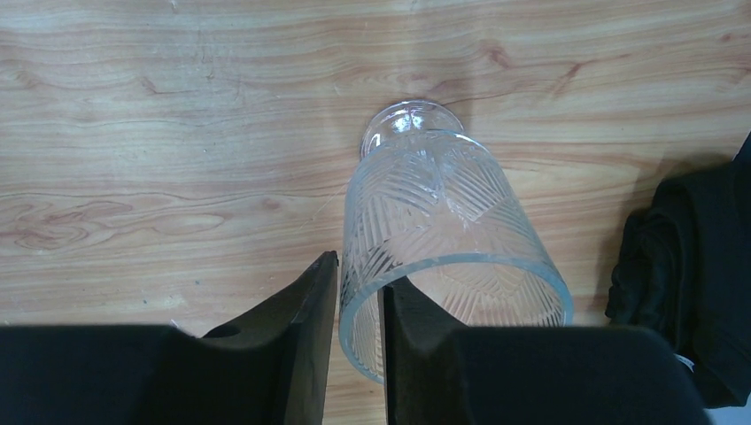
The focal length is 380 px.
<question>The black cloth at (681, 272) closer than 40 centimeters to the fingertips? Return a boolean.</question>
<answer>true</answer>
